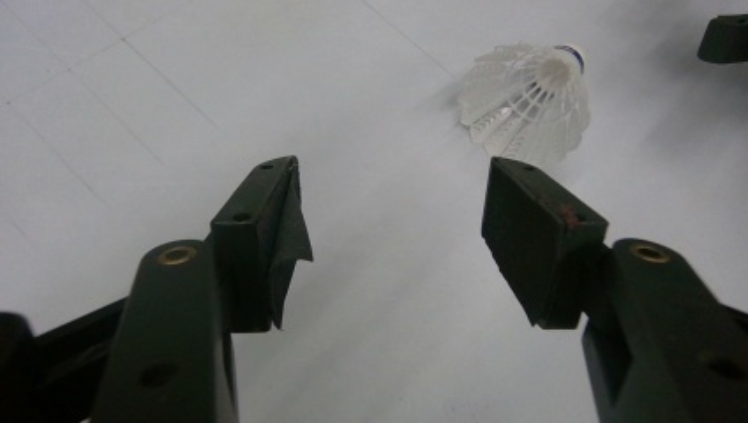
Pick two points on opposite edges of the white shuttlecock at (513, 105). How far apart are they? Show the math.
Real size ≈ 6.0 cm
Opposite edges: (463, 105), (586, 105)
Size in the image = 586 - 463 = 123 px
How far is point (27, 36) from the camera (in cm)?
19.2
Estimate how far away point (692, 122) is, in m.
0.239
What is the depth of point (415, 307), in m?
0.175
